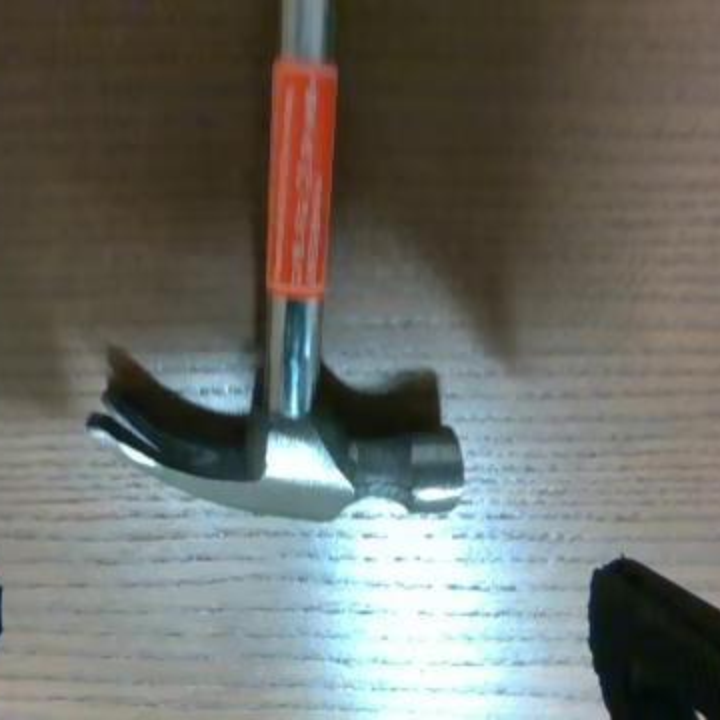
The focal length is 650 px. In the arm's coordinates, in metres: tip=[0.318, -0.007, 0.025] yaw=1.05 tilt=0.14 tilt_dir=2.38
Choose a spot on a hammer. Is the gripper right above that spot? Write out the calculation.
Hammer: at (289, 461)
Spot straight below the gripper: (287, 508)
Gap right in the picture: about 0.000 m
Gap up in the picture: about 0.010 m
Picture right, in the arm's axes = (cos(yaw), sin(yaw)) = (cos(1.05), sin(1.05)) = (0.498, 0.867)
Picture up, in the arm's axes = (-sin(yaw), cos(yaw)) = (-0.867, 0.498)
Move = gap right * picture right + gap up * picture up = 0.000 * (0.498, 0.867) + 0.010 * (-0.867, 0.498) = (-0.009, 0.005) m
Goal = tip + move = (0.318, -0.007) + (-0.009, 0.005) = (0.309, -0.002) m
Length of the move = sqrt((-0.009)^2 + 0.005^2) = 0.010 m
Lined up (within 0.02 m)? 0.010 < 0.02, so yes
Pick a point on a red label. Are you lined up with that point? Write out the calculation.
Red label: at (303, 133)
Spot straight below the gripper: (287, 508)
Gap right in the picture: about 0.002 m
Gap up in the picture: about 0.065 m
Picture right, in the arm's axes = (cos(yaw), sin(yaw)) = (cos(1.05), sin(1.05)) = (0.498, 0.867)
Picture up, in the arm's axes = (-sin(yaw), cos(yaw)) = (-0.867, 0.498)
Move = gap right * picture right + gap up * picture up = 0.002 * (0.498, 0.867) + 0.065 * (-0.867, 0.498) = (-0.055, 0.034) m
Goal = tip + move = (0.318, -0.007) + (-0.055, 0.034) = (0.263, 0.027) m
Length of the move = sqrt((-0.055)^2 + 0.034^2) = 0.065 m
Lined up (within 0.02 m)? 0.065 >= 0.02, so no
